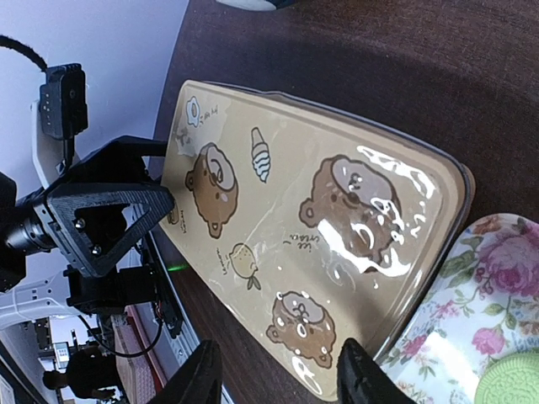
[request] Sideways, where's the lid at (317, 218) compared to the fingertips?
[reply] The off-center distance of the lid at (317, 218) from the gripper centerline is 0.015 m right.
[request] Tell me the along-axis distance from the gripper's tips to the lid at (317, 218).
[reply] Only counting the approach direction, the lid at (317, 218) is forward of the fingertip plane by 0.035 m.
